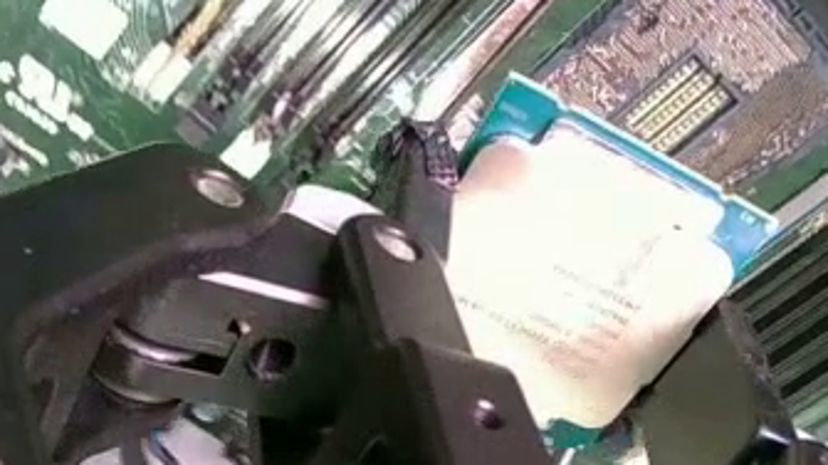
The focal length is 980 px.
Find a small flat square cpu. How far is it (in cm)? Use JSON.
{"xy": [604, 278], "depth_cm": 14.8}
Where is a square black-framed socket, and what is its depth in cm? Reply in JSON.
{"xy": [732, 65], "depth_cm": 18.8}
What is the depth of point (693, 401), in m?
0.149
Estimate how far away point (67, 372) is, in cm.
8.9
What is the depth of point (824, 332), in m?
0.228
